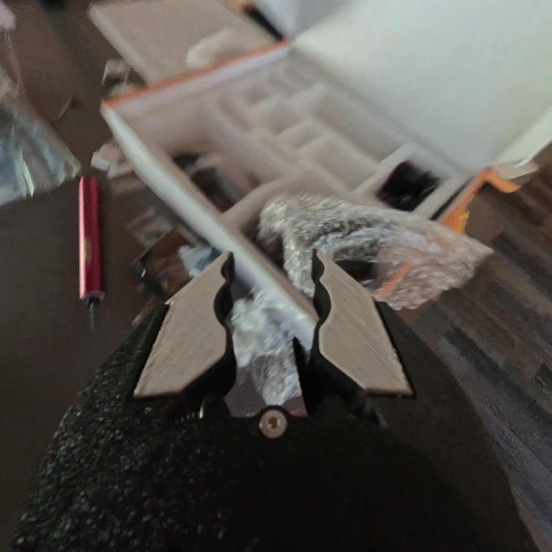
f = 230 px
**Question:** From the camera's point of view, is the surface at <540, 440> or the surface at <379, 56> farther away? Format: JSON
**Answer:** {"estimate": "surface at <540, 440>"}

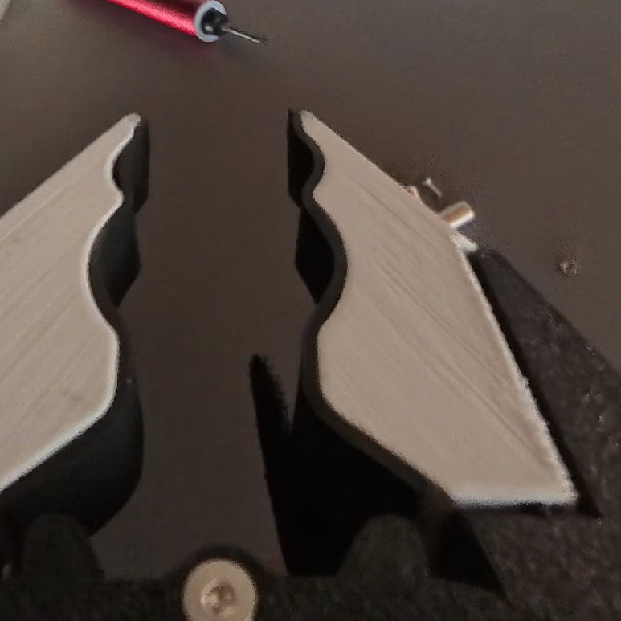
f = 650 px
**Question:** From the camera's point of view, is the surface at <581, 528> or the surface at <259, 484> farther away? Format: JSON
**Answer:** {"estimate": "surface at <259, 484>"}

